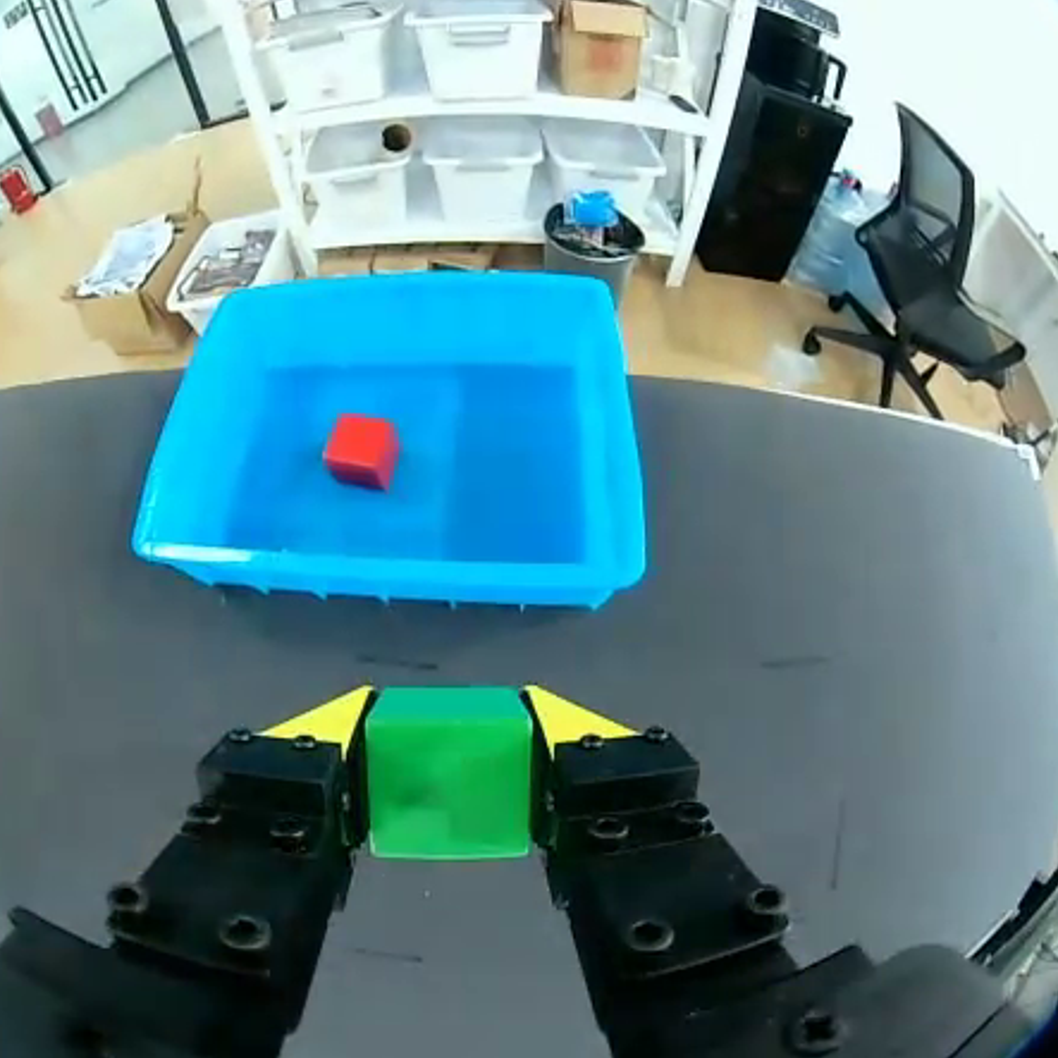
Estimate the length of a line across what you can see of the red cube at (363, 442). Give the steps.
Physical span ~ 3.5 cm
Edges: (354, 482), (369, 417)
Span in the image = sqrt((369 - 354)**2 + (482 - 417)**2) = 67 px
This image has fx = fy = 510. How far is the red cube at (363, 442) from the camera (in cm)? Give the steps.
Depth = focal length * physical span / span in the image = 510 * 3.5 / 67 = 26.6 cm
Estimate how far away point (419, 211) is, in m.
1.22
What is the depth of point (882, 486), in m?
0.27
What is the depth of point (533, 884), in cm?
19.1
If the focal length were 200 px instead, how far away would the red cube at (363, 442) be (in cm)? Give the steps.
Depth = focal length * physical span / span in the image = 200 * 3.5 / 67 = 10.4 cm
